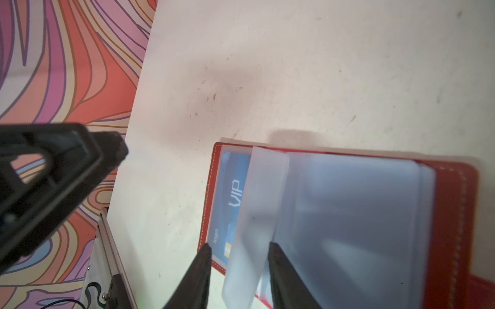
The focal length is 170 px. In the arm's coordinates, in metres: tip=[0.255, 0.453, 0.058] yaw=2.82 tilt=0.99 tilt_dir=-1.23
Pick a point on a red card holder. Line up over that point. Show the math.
Red card holder: pixel (442, 293)
Going straight down, the gripper lands at: (247, 248)
Gap right in the picture ~ 0.077 m
Gap up in the picture ~ -0.009 m
Picture right, in the arm's axes = (cos(yaw), sin(yaw)) = (cos(2.82), sin(2.82)) = (-0.949, 0.316)
Picture up, in the arm's axes = (-sin(yaw), cos(yaw)) = (-0.316, -0.949)
Move = gap right * picture right + gap up * picture up = 0.077 * (-0.949, 0.316) + (-0.009) * (-0.316, -0.949) = (-0.070, 0.033) m
New position = tip + move = (0.255, 0.453) + (-0.070, 0.033) = (0.185, 0.486) m
Distance to move = sqrt((-0.070)**2 + 0.033**2) = 0.077 m
Lined up already (within 0.02 m)? 0.077 >= 0.02, so no
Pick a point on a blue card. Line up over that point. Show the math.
Blue card: pixel (234, 162)
Going straight down, the gripper lands at: (247, 248)
Gap right in the picture ~ -0.028 m
Gap up in the picture ~ 0.055 m
Picture right, in the arm's axes = (cos(yaw), sin(yaw)) = (cos(2.82), sin(2.82)) = (-0.949, 0.316)
Picture up, in the arm's axes = (-sin(yaw), cos(yaw)) = (-0.316, -0.949)
Move = gap right * picture right + gap up * picture up = -0.028 * (-0.949, 0.316) + 0.055 * (-0.316, -0.949) = (0.009, -0.061) m
New position = tip + move = (0.255, 0.453) + (0.009, -0.061) = (0.264, 0.392) m
Distance to move = sqrt(0.009**2 + (-0.061)**2) = 0.062 m
Lined up already (within 0.02 m)? 0.062 >= 0.02, so no
